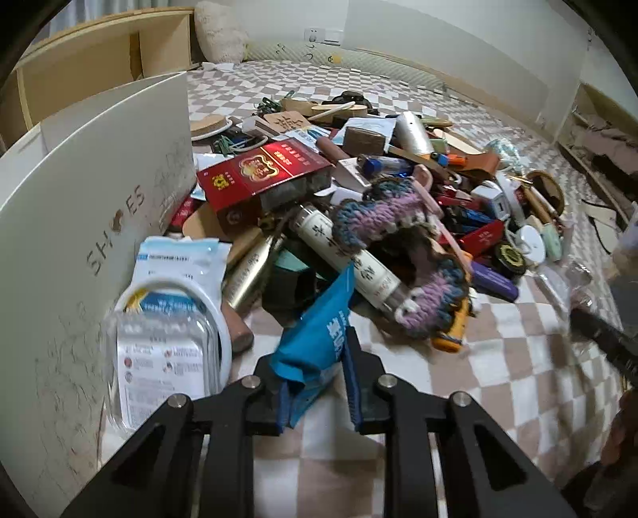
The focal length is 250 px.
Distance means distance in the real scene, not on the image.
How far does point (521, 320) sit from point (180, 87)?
358 millimetres

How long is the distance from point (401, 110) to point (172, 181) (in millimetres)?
538

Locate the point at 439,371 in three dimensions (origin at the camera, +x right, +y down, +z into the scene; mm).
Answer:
(82, 66, 139)

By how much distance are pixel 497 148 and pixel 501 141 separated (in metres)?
0.021

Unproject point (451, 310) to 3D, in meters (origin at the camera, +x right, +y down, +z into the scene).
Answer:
(0.079, 0.022, 0.127)

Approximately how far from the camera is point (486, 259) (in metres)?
0.204

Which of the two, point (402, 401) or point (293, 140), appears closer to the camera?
point (402, 401)

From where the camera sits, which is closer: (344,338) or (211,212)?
(344,338)

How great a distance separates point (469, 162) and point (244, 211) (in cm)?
30.3

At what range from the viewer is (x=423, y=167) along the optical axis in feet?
0.576

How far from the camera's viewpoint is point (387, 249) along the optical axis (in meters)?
0.170

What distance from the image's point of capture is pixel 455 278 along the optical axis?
131mm

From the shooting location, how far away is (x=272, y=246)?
0.549 ft

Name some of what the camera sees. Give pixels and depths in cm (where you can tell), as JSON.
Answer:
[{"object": "white bottle", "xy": [345, 259]}, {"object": "white shoe box", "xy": [80, 223]}, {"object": "blue packet", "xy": [319, 331], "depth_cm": 9.2}, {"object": "red carton", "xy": [263, 171], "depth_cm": 15.7}]

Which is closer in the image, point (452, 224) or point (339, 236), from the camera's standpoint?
point (339, 236)

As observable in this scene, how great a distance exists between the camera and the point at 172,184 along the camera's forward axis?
0.166 metres

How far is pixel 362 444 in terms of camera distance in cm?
10.5

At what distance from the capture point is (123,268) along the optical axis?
11.9cm
